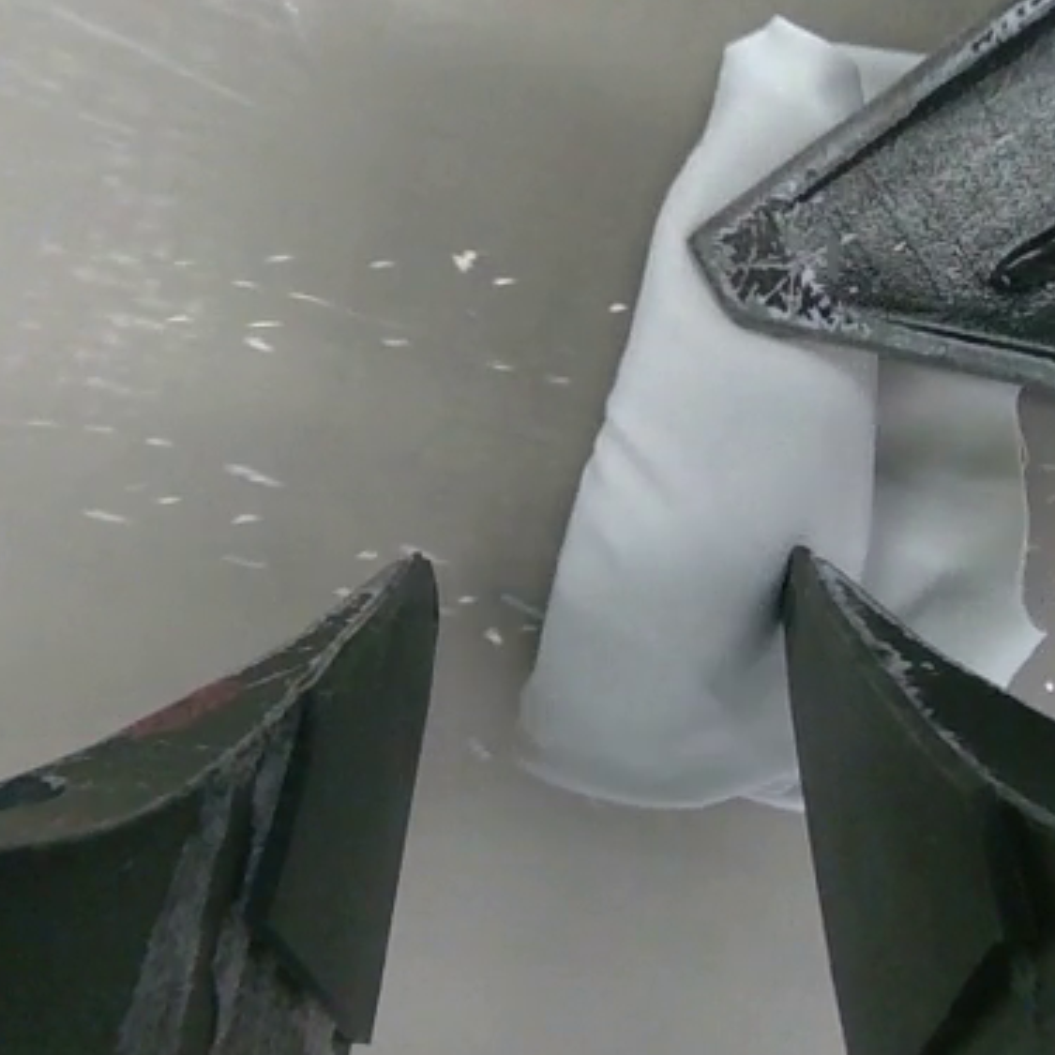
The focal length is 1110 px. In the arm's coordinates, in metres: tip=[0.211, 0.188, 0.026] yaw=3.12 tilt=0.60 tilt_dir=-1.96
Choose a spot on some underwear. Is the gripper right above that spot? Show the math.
Underwear: at (707, 513)
Going straight down, the gripper lands at: (608, 583)
Offset right in the picture ~ 0.013 m
Offset up in the picture ~ 0.011 m
Picture right, in the arm's axes = (cos(yaw), sin(yaw)) = (cos(3.12), sin(3.12)) = (-1.000, 0.022)
Picture up, in the arm's axes = (-sin(yaw), cos(yaw)) = (-0.022, -1.000)
Move = offset right * picture right + offset up * picture up = 0.013 * (-1.000, 0.022) + 0.011 * (-0.022, -1.000) = (-0.013, -0.011) m
New position = tip + move = (0.211, 0.188) + (-0.013, -0.011) = (0.198, 0.177) m
Distance to move = sqrt((-0.013)**2 + (-0.011)**2) = 0.017 m
Lined up (within 0.02 m)? 0.017 < 0.02, so yes
